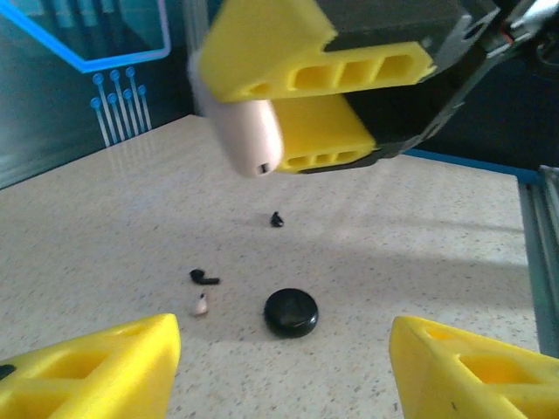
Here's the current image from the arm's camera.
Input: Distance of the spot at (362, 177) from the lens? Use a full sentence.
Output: The distance between the lens and the spot at (362, 177) is 55.7 centimeters.
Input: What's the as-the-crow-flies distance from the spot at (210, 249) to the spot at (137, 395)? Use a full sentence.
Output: Measured point to point, the spot at (210, 249) and the spot at (137, 395) are 33.8 centimeters apart.
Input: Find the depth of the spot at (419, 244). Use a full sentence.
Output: The spot at (419, 244) is at a depth of 40.6 centimeters.
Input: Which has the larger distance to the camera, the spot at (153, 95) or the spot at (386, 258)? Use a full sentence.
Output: Of the spot at (153, 95) and the spot at (386, 258), the one with the larger depth is the spot at (153, 95).
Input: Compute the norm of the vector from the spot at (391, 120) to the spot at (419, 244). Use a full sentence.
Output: The vector from the spot at (391, 120) to the spot at (419, 244) has a length of 28.9 centimeters.
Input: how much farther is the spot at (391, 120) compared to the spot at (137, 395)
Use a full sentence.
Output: From the camera, the spot at (391, 120) is more distant than the spot at (137, 395) by 9.0 centimeters.
